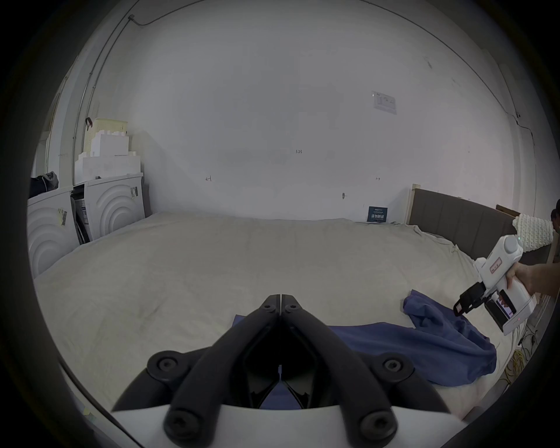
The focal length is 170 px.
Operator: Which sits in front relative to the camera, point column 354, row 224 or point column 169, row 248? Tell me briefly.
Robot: Point column 169, row 248 is in front.
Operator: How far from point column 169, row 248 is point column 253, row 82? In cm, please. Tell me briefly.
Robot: Just about 118.9 cm.
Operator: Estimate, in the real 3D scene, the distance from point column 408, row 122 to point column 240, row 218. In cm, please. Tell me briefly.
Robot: It's about 152.7 cm.
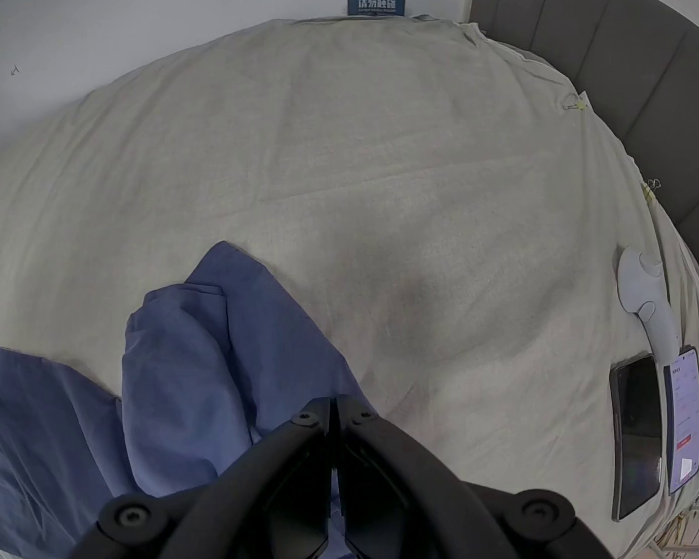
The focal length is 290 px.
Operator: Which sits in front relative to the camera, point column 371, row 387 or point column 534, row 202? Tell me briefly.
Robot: Point column 371, row 387 is in front.
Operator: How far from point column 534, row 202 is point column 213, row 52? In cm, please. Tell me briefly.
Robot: Just about 69.6 cm.
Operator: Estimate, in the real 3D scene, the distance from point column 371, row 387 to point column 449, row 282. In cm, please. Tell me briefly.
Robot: It's about 9.7 cm.
